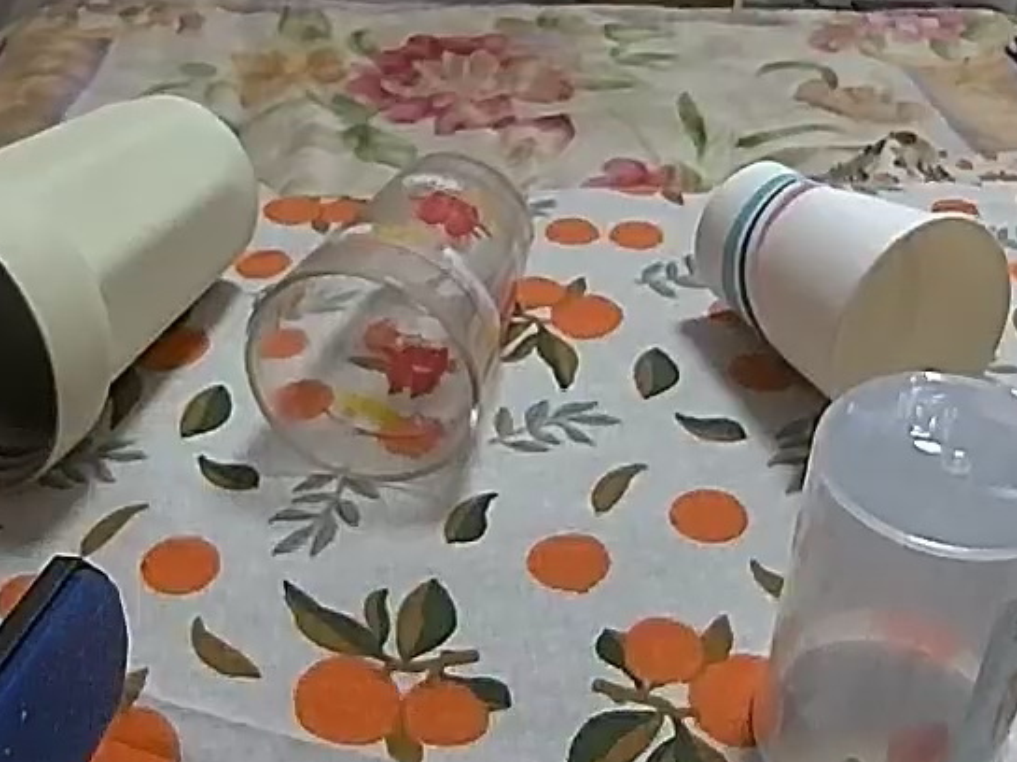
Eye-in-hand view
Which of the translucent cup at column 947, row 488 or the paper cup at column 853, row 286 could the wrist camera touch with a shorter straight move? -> The translucent cup.
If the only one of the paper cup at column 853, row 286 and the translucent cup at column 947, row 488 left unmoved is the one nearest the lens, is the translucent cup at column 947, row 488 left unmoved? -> Yes.
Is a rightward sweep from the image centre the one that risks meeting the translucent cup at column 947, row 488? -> Yes.
